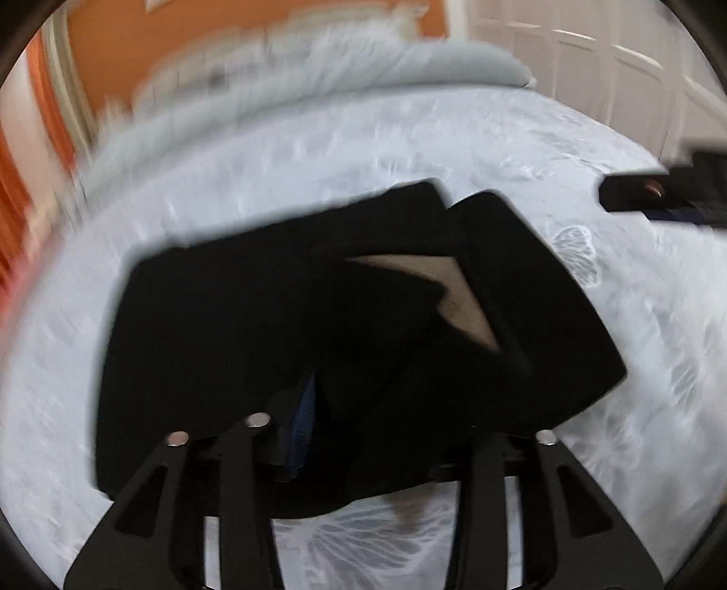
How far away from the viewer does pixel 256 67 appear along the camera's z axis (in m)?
0.830

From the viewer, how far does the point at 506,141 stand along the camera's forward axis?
1.107 feet

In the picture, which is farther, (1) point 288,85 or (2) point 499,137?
(1) point 288,85

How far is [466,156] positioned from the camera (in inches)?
12.22

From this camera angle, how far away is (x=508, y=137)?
1.140 feet

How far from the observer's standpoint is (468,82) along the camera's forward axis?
24.84 inches

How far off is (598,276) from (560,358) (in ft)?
0.377

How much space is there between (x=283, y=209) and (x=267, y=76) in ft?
2.308

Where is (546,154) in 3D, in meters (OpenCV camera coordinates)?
(0.269, -0.205, 0.303)

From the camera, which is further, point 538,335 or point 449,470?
point 538,335

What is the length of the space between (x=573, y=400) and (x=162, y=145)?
1.041 m

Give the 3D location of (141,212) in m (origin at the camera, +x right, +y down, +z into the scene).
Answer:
(-0.465, -0.177, 0.439)

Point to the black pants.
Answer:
(318,327)

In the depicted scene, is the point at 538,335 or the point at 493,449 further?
the point at 538,335

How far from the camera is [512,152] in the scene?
31.1 cm

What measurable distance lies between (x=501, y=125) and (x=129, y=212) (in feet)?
2.669

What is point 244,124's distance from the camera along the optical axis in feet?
2.126

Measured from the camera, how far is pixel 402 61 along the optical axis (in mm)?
590
